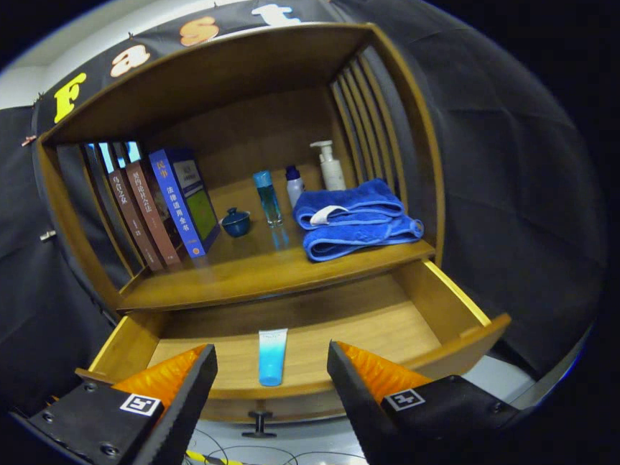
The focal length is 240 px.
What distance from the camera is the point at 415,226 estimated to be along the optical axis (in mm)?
320

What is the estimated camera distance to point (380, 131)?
358 mm

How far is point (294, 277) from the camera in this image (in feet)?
1.013

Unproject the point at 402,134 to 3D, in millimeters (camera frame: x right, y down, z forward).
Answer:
(334, -391, 709)

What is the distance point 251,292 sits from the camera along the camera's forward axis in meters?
0.291

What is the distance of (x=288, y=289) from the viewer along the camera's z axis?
289mm

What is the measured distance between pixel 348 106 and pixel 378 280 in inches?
16.68

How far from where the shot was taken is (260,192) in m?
0.493

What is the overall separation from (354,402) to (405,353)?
9.45 inches

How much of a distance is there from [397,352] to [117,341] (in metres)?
0.427

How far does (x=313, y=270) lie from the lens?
314mm

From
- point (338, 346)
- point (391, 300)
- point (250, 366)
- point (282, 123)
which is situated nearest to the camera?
point (338, 346)

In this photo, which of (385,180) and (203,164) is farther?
(203,164)

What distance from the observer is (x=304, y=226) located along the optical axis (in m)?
0.345

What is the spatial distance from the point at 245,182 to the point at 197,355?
526mm

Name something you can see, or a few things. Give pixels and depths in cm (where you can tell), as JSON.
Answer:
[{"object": "cabinet", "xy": [236, 269], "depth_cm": 36.5}, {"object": "tube", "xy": [271, 356], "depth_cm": 29.1}, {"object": "drawer knob", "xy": [259, 422]}, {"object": "small lidded pot", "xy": [236, 222], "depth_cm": 48.8}]

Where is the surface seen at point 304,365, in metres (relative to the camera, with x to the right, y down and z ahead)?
(0.001, 0.210, 0.278)

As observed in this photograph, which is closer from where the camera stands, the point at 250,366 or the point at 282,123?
the point at 250,366
